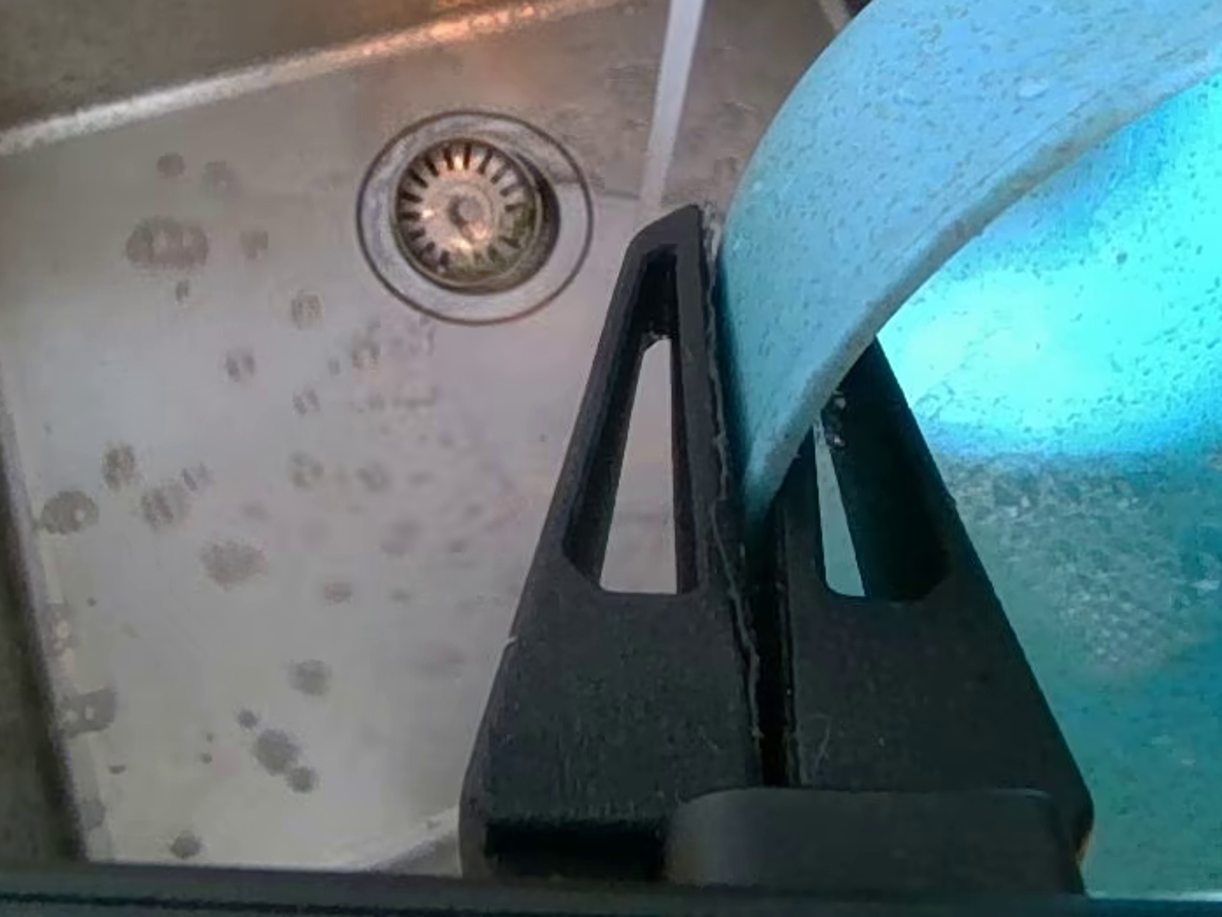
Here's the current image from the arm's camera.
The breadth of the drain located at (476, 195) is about 12.2 centimetres.
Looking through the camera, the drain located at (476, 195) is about 61.0 centimetres away.
